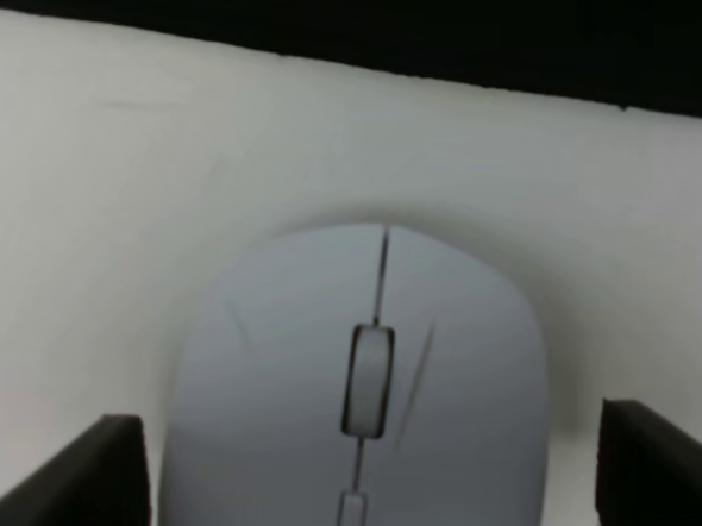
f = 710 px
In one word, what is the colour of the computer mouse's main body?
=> Grey
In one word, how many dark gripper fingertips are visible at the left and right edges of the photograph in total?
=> Two
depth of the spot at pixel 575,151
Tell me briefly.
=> Maybe 5.0 inches.
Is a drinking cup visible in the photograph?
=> No, none is visible.
